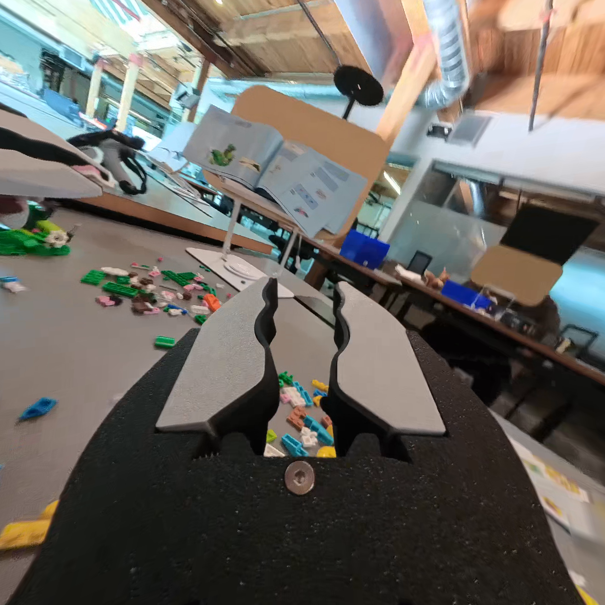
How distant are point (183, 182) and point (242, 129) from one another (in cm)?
66.9

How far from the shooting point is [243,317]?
3.87 inches

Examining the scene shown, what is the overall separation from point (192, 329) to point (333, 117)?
0.580 metres

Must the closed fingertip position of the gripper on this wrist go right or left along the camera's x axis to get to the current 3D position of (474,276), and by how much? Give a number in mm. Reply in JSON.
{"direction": "right", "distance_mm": 984}

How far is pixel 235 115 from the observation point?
536mm

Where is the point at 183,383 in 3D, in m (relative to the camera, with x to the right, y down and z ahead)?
(-0.034, 0.023, 0.072)

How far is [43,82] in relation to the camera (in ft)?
14.858

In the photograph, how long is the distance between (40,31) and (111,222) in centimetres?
704.6

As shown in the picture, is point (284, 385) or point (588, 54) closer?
point (284, 385)

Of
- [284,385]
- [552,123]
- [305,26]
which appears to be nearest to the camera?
[284,385]

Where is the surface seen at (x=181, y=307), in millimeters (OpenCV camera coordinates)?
(-158, 7, 332)

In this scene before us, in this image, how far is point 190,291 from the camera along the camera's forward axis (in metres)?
0.387

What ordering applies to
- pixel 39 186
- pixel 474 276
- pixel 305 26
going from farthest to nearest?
pixel 305 26
pixel 474 276
pixel 39 186

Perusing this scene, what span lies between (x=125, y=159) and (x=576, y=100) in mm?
4361

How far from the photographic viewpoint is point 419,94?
2929 millimetres

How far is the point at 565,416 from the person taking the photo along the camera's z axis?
1.421 m

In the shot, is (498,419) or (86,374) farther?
(498,419)

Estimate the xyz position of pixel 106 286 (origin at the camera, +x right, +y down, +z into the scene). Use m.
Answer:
(-0.224, -0.018, 0.289)

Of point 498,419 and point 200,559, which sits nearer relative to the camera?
point 200,559

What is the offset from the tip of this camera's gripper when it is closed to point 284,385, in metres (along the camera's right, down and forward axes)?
(-0.021, 0.101, 0.136)

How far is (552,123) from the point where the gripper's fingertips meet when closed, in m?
4.396

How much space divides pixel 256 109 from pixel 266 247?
0.379 m

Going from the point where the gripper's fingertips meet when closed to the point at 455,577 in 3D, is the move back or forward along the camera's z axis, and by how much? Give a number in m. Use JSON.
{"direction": "back", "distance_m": 0.105}

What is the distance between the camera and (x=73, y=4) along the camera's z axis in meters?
4.180

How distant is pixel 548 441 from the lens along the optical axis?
2.461 meters

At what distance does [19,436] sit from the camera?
0.451 ft
